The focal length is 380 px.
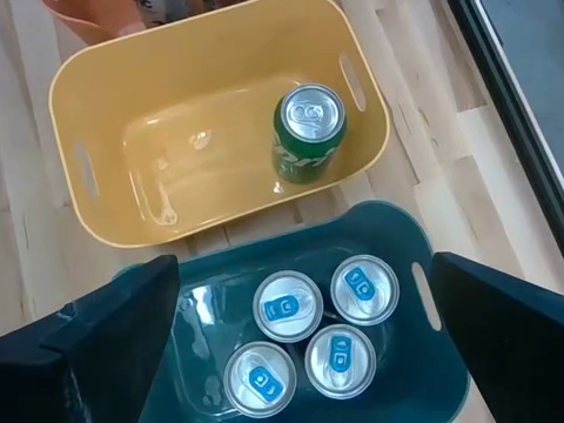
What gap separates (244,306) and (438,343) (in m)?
0.192

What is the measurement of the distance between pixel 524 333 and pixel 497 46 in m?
0.505

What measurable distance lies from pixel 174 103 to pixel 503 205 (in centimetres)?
39.9

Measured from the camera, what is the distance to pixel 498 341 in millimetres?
81

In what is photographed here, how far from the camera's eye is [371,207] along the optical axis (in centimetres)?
32.7

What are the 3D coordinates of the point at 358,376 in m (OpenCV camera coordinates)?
(0.055, 0.119, 0.276)

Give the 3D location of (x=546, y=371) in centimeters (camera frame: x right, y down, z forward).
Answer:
(4.8, 2.9, 6.9)

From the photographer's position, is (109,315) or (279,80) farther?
(279,80)

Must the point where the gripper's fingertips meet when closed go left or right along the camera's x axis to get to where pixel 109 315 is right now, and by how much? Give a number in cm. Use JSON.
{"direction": "left", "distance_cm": 4.1}

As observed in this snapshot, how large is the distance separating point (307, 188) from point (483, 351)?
349mm

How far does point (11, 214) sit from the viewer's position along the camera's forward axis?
41.8 cm

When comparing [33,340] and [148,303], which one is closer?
[33,340]

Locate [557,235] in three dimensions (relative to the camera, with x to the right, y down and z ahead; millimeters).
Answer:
(314, 27, 435)

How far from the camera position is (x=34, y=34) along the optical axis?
1.509 feet

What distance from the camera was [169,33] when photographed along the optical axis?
344 millimetres

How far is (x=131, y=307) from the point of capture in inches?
3.06

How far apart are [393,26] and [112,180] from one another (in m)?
0.386

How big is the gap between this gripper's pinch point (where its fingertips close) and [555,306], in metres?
0.056

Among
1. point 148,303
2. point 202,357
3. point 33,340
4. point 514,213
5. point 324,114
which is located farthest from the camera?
point 514,213

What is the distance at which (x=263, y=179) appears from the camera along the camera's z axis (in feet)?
1.423

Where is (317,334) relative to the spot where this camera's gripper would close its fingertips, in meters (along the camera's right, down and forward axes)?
(0.017, 0.072, 0.171)

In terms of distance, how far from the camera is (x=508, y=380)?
0.260ft

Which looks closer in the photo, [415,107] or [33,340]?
[33,340]

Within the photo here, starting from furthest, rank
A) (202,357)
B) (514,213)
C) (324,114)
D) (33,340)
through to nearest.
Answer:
(514,213)
(202,357)
(324,114)
(33,340)

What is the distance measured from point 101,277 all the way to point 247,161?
0.204 metres

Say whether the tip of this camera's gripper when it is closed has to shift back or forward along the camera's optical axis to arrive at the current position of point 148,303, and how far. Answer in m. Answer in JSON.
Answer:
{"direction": "back", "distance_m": 0.024}

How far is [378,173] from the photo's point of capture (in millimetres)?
446
